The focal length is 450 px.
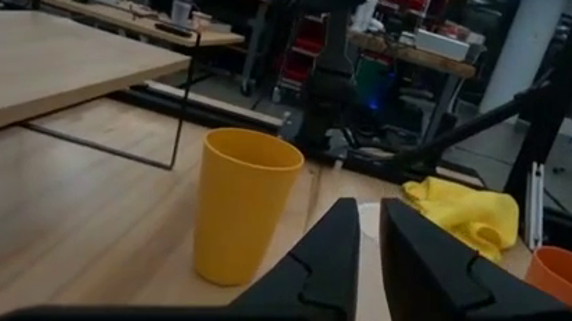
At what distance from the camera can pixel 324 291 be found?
0.06 m

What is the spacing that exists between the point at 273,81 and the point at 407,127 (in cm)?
140.7

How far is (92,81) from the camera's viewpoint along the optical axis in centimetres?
36.3

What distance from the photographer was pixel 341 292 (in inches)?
2.52

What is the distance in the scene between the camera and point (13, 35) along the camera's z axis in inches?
17.19

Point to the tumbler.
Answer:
(244, 203)

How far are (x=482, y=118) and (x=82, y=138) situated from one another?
0.62m

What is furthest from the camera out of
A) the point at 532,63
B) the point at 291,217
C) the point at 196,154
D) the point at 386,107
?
the point at 532,63

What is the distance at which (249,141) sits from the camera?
1.382 ft

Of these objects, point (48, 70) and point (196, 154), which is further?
point (196, 154)

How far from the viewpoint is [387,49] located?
2.55 metres

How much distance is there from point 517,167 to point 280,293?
2.597 feet

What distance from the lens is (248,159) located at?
421 millimetres

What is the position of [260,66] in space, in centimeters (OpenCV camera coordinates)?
(-20.9, -83.2, 397.6)

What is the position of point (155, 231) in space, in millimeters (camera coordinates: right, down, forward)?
(-128, 70, 466)

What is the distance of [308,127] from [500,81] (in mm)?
4827

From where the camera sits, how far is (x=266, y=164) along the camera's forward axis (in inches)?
16.44

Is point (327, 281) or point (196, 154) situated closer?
point (327, 281)
